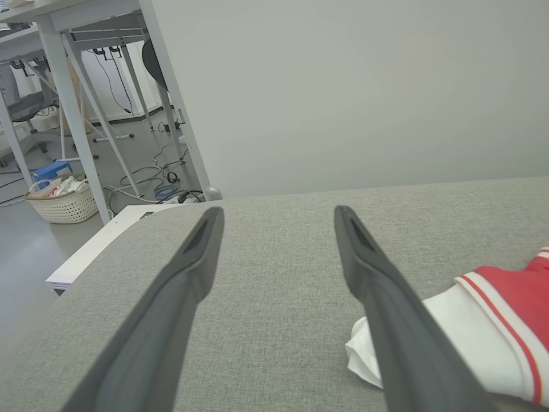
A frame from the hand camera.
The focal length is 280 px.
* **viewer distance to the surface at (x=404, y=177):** 0.612 m.
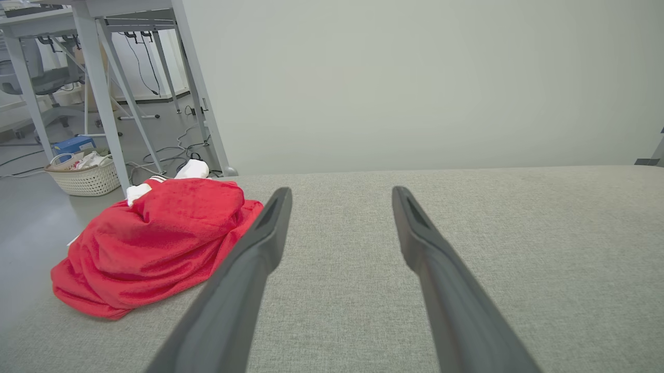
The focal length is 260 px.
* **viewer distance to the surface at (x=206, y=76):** 0.640 m.
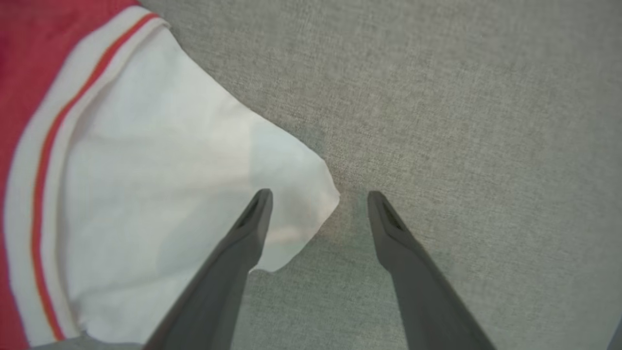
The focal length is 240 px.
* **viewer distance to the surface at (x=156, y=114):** 0.112 m.
